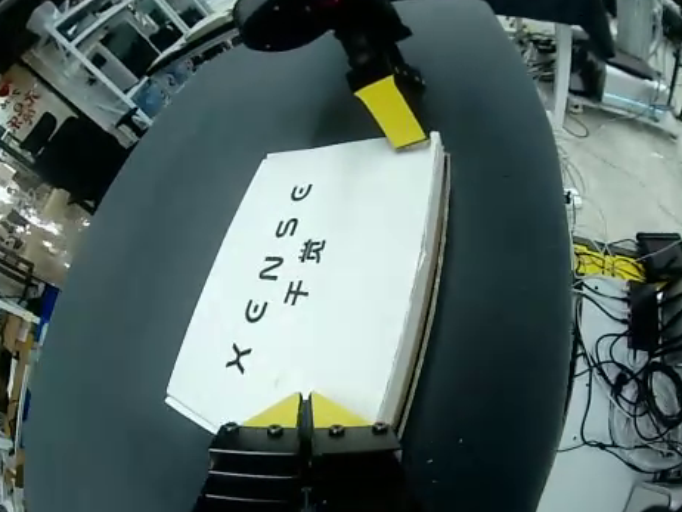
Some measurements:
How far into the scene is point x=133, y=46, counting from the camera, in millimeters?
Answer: 1904
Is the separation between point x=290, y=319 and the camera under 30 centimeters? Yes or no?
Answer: Yes.
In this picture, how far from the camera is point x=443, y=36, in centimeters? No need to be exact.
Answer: 34
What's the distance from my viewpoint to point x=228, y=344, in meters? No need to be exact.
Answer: 0.16
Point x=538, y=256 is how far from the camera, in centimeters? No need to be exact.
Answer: 17
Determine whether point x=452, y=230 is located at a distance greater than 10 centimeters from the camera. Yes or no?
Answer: Yes.
